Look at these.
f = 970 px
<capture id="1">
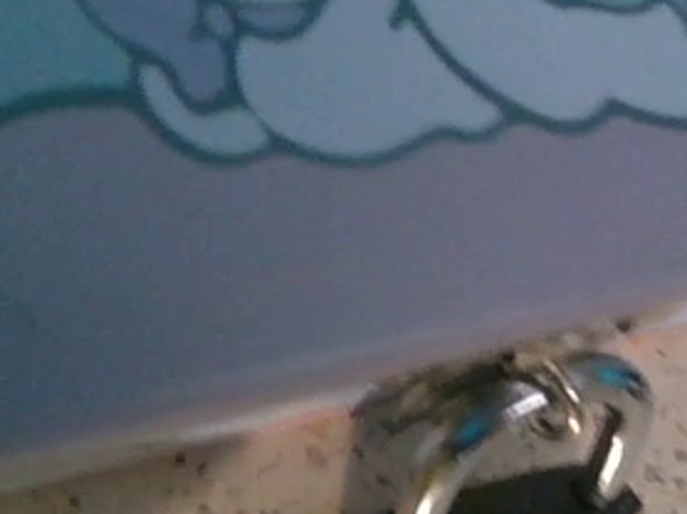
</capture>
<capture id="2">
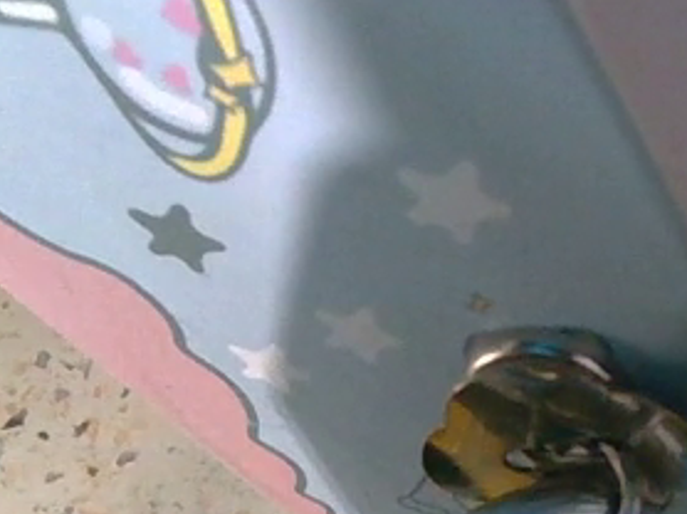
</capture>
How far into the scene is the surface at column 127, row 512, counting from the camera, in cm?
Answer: 14.9 centimetres
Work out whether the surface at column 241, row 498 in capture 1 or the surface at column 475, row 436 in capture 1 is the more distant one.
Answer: the surface at column 241, row 498 in capture 1
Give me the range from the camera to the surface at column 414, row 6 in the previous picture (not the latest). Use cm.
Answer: 5.0 centimetres
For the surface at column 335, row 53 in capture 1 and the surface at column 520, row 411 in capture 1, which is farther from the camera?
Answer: the surface at column 520, row 411 in capture 1
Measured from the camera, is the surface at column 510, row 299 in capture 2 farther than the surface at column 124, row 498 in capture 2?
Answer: no
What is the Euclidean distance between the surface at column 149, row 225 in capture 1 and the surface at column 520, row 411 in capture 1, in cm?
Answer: 5.5 centimetres
